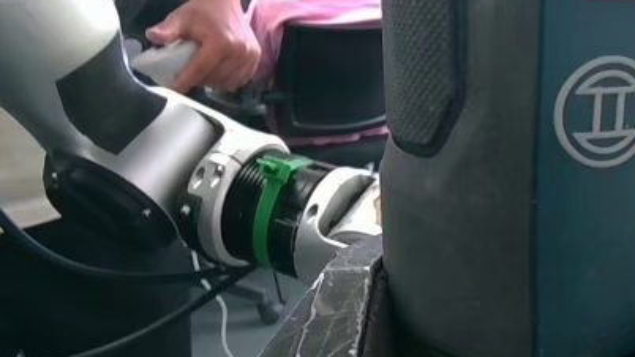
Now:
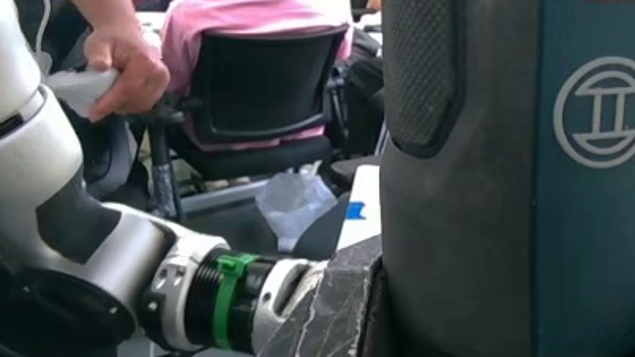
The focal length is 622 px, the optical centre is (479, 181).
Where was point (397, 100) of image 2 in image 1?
on the gripper
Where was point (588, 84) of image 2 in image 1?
moved
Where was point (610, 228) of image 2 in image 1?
on the gripper
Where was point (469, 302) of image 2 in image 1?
on the gripper
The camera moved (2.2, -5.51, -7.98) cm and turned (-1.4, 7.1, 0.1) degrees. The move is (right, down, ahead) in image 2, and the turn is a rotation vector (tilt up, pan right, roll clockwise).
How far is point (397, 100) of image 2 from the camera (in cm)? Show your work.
In image 1: it moves with the camera, so can't triangulate
Depth ~ 6.9 cm
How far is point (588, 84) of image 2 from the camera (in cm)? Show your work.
In image 1: it moved, so can't triangulate
Depth ~ 6.1 cm
